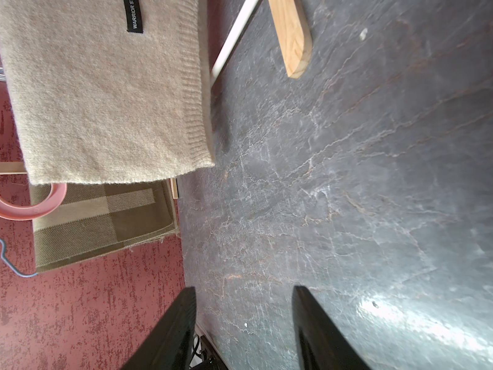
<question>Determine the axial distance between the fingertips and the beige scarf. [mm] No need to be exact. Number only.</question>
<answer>213</answer>
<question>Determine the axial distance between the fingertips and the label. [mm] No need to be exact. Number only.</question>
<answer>256</answer>
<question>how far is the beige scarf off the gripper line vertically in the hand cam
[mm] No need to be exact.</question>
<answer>up 61</answer>
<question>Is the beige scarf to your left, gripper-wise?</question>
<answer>yes</answer>
